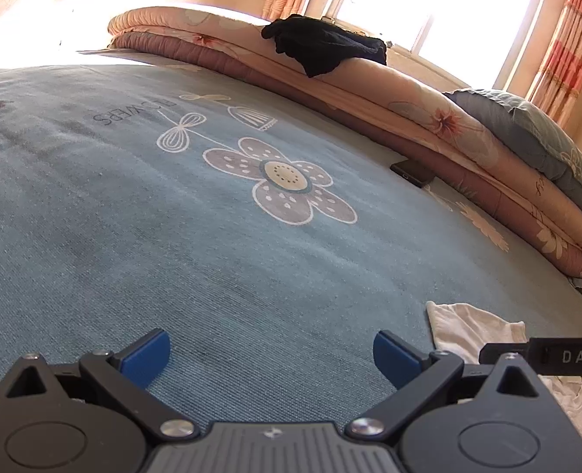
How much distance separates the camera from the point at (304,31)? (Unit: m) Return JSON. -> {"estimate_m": 0.634}
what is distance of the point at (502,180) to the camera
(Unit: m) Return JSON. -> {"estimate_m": 0.718}
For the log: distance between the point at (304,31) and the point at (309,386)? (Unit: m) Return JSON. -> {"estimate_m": 0.727}
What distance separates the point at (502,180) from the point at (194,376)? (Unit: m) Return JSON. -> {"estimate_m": 0.868}
